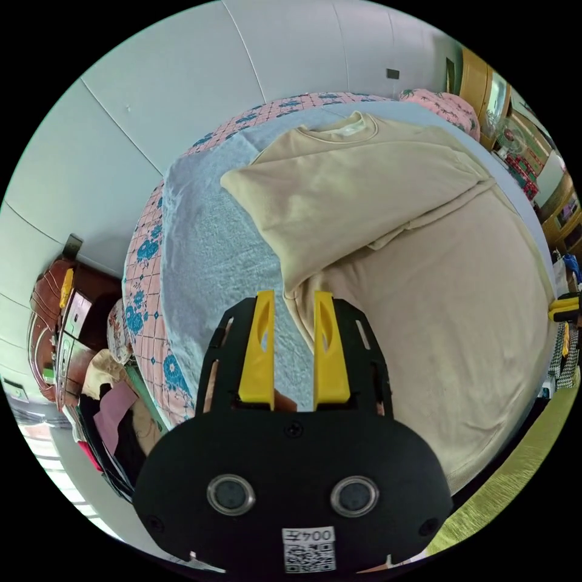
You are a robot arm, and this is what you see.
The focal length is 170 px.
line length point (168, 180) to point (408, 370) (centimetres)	73.0
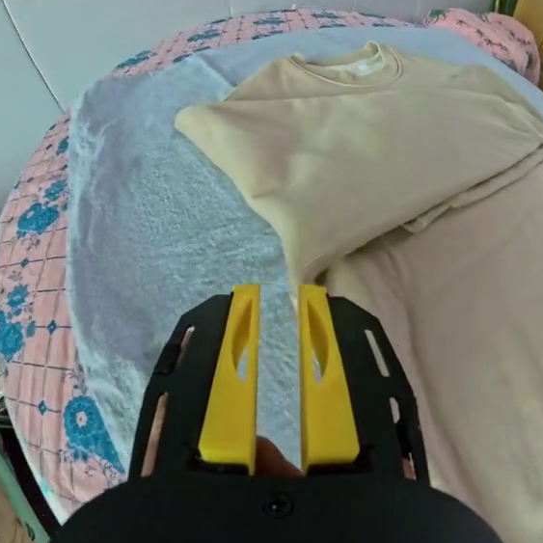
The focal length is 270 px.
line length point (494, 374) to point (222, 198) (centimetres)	35.5
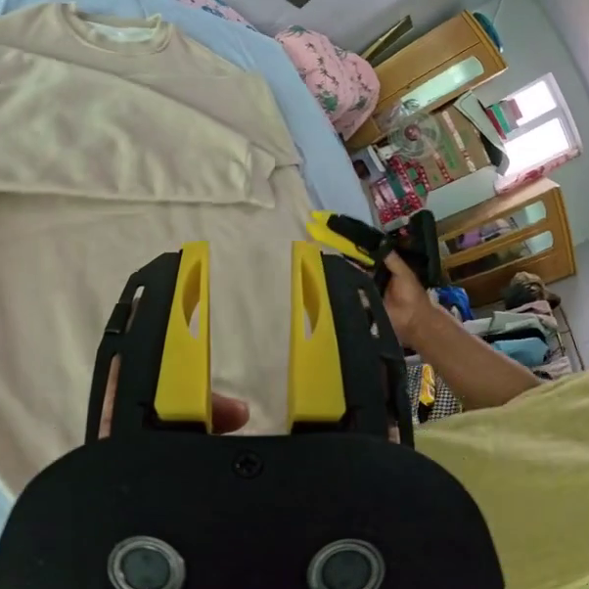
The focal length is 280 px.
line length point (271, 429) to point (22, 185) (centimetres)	44.0
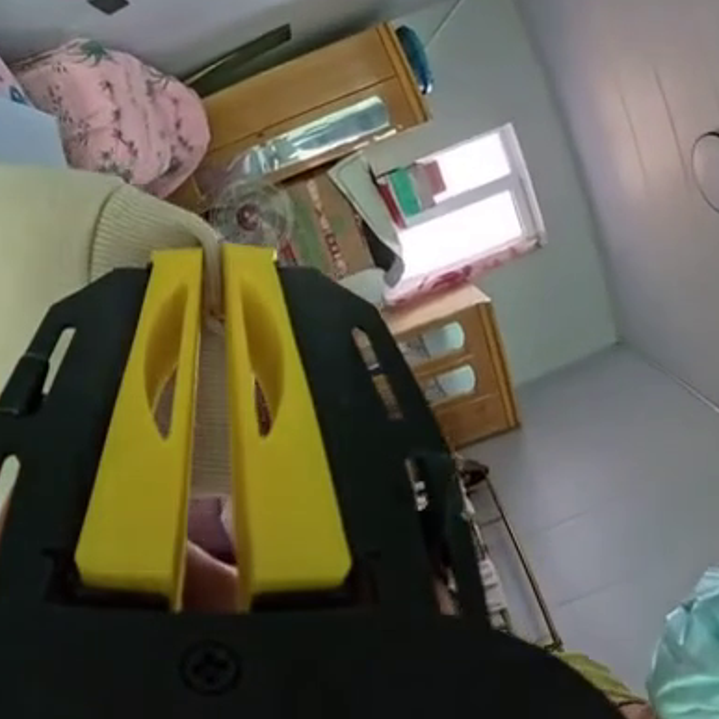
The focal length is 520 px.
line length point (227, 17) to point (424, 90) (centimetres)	136.6
